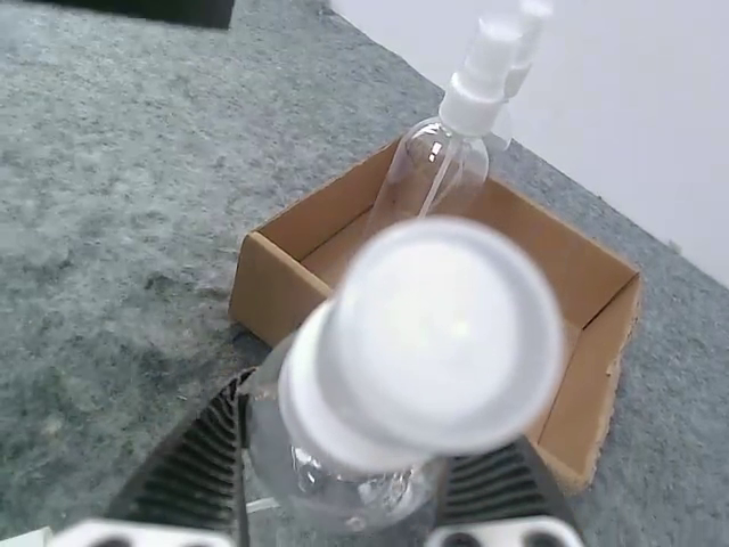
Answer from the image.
1. please estimate depth for the spot at pixel (643, 520)
(in millimetres) Roughly is fine. Reply in plain English.
That's 241 mm.
2. How far is it from the spot at pixel (604, 72) over to the spot at pixel (574, 476) (millimetres)? Roughly is fine. Reply in plain English.
It's about 345 mm.
3. distance camera the spot at pixel (637, 83)
(in millimetres) Roughly is fine. Reply in plain English.
401 mm or so.
4. How far apart are the spot at pixel (333, 220) and the spot at pixel (637, 83) in real space, point to point (millimetres)? Roughly is fine. Reply in plain English.
Best guess: 281 mm.
